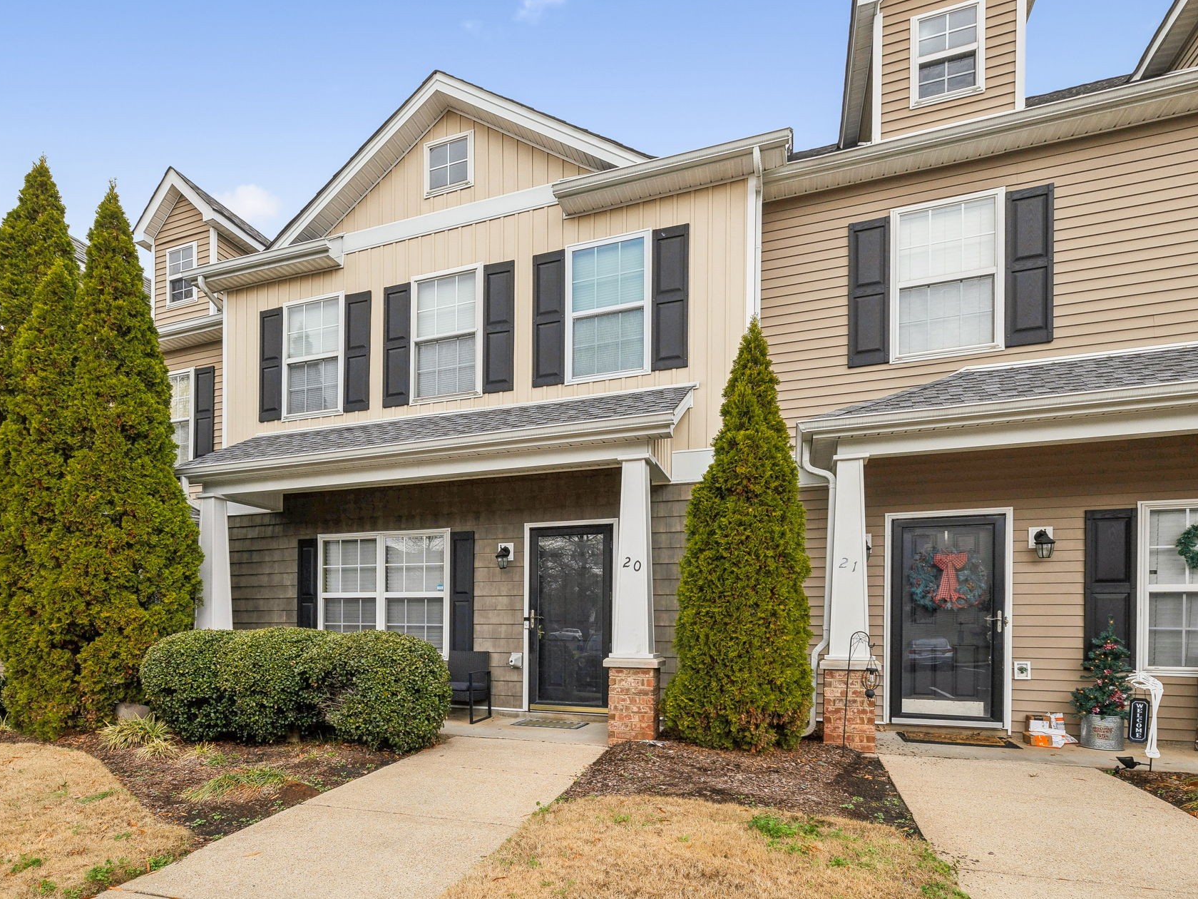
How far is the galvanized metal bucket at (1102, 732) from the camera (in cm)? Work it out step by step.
Edges: (1080, 732), (1124, 732)
True span ≈ 35.5 cm
Span in the image = 1124 − 1080 = 44 px
Focal length ≈ 840 px
Distance from the camera = focal length × true span / span in the image = 840 × 35.5 / 44 = 677.7 cm
